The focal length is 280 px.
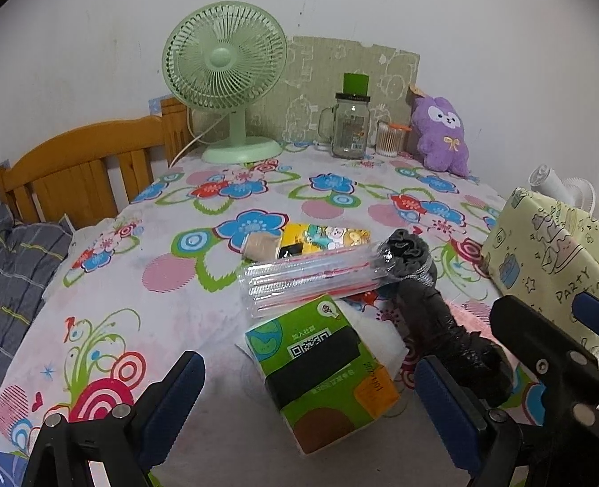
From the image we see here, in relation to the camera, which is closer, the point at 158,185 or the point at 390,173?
the point at 158,185

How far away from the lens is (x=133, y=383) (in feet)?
0.471

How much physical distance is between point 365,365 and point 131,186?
31.50 inches

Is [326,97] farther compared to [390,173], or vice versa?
[326,97]

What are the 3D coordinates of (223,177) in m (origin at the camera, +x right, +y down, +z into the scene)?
(-0.129, -0.114, 0.448)

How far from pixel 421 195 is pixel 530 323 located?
1.241ft

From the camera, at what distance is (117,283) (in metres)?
0.224

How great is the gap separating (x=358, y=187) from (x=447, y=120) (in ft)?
1.140

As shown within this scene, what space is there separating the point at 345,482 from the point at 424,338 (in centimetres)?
9.7

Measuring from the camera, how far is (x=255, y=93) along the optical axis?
0.435 m

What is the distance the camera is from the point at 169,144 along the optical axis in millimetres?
619

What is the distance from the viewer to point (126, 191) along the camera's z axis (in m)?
0.690

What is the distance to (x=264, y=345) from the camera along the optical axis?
13.4 centimetres

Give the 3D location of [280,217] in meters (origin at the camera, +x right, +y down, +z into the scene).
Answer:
(-0.022, -0.031, 0.329)

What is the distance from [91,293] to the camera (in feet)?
0.691

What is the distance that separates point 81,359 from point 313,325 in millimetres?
184

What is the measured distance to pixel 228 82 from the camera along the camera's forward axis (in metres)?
0.400

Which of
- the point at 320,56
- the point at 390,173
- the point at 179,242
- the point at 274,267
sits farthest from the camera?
the point at 320,56

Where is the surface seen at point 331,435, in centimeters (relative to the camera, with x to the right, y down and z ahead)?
(1.4, 8.4, 10.0)

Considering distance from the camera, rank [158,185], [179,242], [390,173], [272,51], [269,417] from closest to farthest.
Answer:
[269,417], [179,242], [272,51], [158,185], [390,173]

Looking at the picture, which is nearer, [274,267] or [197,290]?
[274,267]

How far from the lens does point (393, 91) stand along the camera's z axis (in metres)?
0.597

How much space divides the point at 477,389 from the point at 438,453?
45 mm
